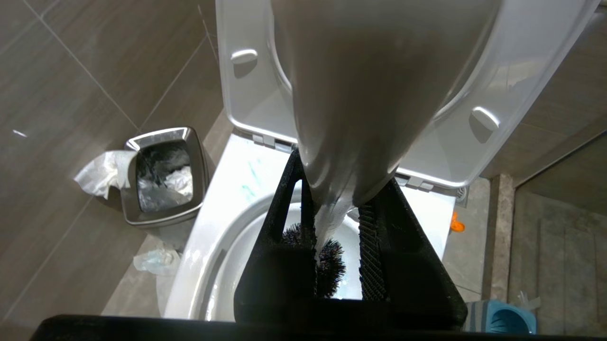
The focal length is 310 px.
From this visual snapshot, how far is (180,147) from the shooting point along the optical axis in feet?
2.401

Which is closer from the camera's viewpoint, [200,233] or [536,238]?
[200,233]

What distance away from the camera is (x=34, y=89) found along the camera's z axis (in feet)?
1.565

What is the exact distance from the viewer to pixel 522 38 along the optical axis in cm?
27.0

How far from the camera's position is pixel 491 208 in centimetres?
93.5

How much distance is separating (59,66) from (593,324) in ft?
4.276

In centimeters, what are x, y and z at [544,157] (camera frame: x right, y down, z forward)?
(63.4, -3.4, 81.2)

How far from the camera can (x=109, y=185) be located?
0.638 m

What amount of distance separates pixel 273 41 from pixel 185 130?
0.428 m

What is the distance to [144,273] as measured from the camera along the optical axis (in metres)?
0.852

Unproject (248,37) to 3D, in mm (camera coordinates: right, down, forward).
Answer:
(-70, -160, 367)

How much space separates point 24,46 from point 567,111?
1.017 metres

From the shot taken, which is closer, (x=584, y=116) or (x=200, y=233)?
(x=200, y=233)

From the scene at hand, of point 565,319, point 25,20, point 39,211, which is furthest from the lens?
point 565,319

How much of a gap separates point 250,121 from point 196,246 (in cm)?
21.5

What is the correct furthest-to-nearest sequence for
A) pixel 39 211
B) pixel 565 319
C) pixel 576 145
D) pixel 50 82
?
1. pixel 565 319
2. pixel 576 145
3. pixel 39 211
4. pixel 50 82

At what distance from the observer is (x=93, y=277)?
0.742 metres

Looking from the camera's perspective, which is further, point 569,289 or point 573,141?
point 569,289

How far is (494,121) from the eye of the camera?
0.354 meters

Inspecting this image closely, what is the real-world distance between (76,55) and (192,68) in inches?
13.62

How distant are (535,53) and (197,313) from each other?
51.1 centimetres

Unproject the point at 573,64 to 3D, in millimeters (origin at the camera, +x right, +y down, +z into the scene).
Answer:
(505, -199, 577)

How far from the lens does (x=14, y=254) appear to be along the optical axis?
53.7cm
